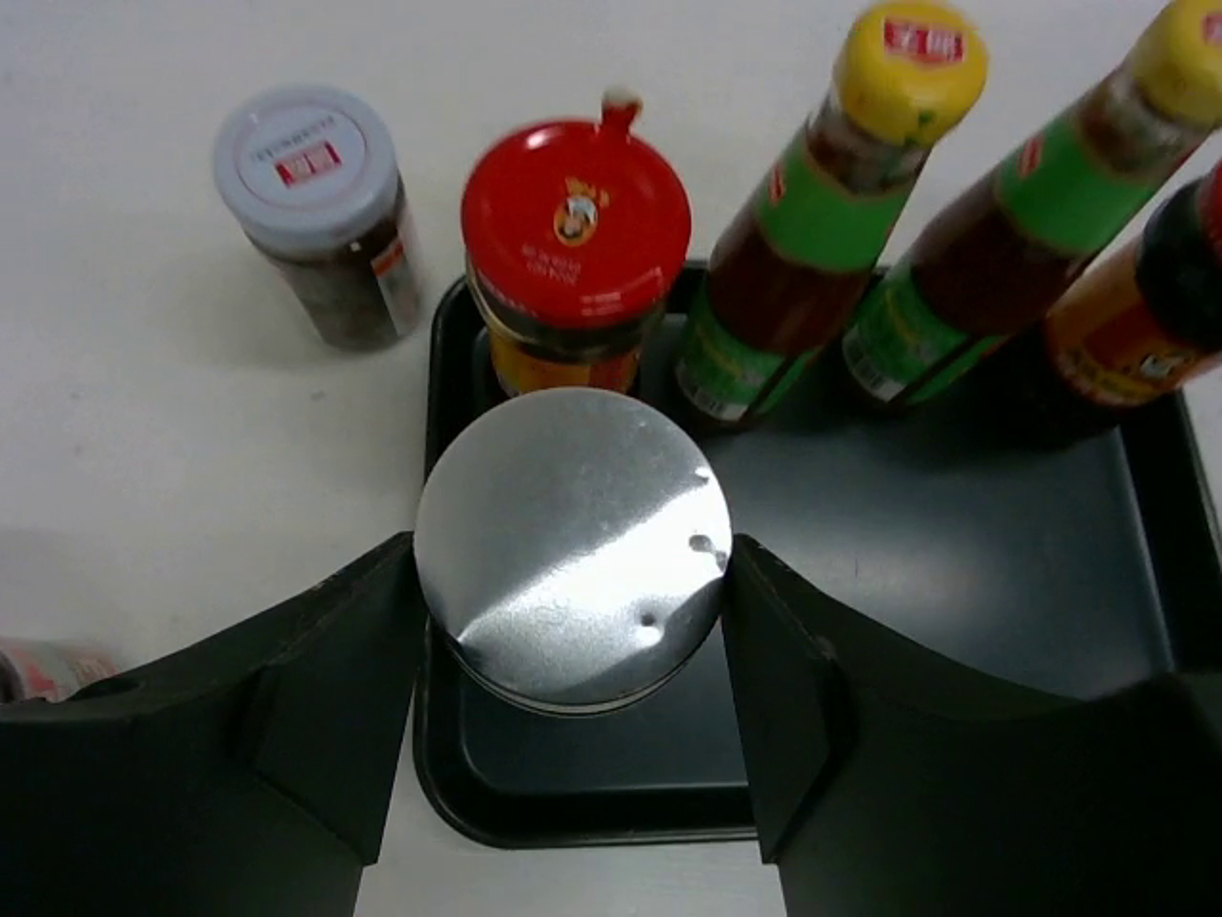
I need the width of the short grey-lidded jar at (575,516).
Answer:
55 mm.
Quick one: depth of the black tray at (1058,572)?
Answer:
333 mm.
